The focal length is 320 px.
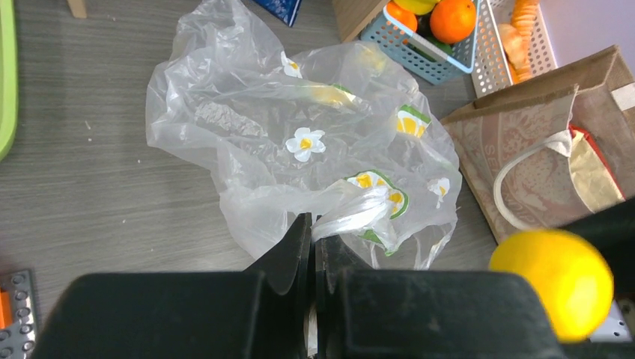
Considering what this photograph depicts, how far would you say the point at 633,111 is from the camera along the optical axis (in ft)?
1.636

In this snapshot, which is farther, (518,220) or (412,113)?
(518,220)

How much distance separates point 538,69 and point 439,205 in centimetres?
68.1

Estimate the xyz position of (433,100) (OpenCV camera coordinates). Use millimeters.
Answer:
(236, -162, 652)

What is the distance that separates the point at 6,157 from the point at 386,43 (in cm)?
55.6

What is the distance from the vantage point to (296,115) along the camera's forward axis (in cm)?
30.8

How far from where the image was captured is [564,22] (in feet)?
2.351

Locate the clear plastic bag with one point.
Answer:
(262,127)

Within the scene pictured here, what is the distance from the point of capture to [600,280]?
210mm

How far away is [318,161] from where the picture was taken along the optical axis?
302 mm

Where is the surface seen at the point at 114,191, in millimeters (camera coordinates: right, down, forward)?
(-234, 12, 372)

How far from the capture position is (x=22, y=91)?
0.350 meters

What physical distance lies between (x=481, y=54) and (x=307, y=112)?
560 millimetres

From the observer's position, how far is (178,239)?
39.3cm

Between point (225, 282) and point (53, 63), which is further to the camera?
point (53, 63)

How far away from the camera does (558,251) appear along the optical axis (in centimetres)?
22.2

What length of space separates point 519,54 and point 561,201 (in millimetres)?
431

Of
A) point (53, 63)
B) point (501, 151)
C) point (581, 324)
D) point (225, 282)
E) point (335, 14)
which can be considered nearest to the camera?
point (225, 282)
